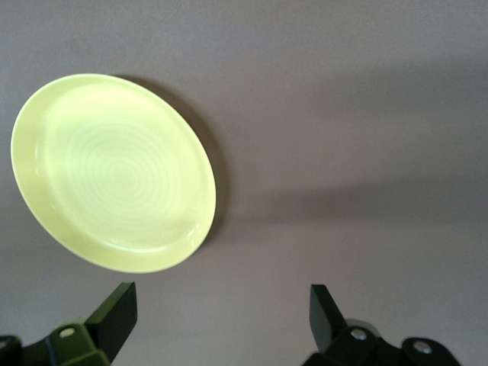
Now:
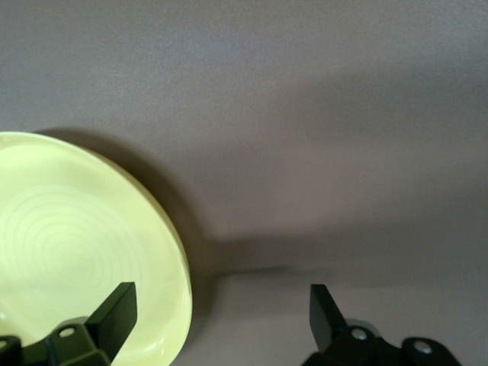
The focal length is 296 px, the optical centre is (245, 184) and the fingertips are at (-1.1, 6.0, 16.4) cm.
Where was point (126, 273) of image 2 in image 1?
[163, 192]
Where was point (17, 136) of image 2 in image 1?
[110, 79]
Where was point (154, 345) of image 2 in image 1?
[173, 245]
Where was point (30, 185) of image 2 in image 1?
[102, 115]
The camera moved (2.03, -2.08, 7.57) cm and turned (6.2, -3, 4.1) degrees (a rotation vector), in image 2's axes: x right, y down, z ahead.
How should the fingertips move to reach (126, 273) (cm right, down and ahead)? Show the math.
Match in image 1: (163, 192)
Lens distortion: small
Corrected for the turn = (163, 192) rotated by (-6.2, 3, -4.1) degrees = (181, 229)
Shift in x = 181 - 126 = 55 px
Pixels from centre = 181 - 245 = -64 px
Depth = (focal length · move right - pixels from centre · move ahead) / shift = (296 · 2.03 - (-64) · 7.57) / 55 = (600.88 - (-484.48)) / 55 = 1085.36 / 55 = 19.7 cm
Right of the camera ≈ -8.0 cm
Down from the camera ≈ 6.0 cm
From the fingertips = (right, down, depth) - fingertips = (-8.0, 6.0, 19.7) - (-1.1, 6.0, 16.4) = (-6.9, 0.0, 3.3) cm
Between the fingers? no
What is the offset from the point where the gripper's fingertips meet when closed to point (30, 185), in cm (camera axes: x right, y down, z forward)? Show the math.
Match in image 1: (102, 115)
Lens distortion: small
Corrected for the turn = (102, 115) rotated by (-6.2, 3, -4.1) degrees = (120, 159)
Shift in x = 120 - 30 = 90 px
Pixels from centre = 120 - 245 = -125 px
Depth = (focal length · move right - pixels from centre · move ahead) / shift = (296 · 2.03 - (-125) · 7.57) / 90 = (600.88 - (-946.25)) / 90 = 1547.13 / 90 = 17.2 cm
Right of the camera ≈ -12.7 cm
Down from the camera ≈ 0.1 cm
From the fingertips = (right, down, depth) - fingertips = (-12.7, 0.1, 17.2) - (-1.1, 6.0, 16.4) = (-11.6, -5.9, 0.8) cm
Between the fingers? no
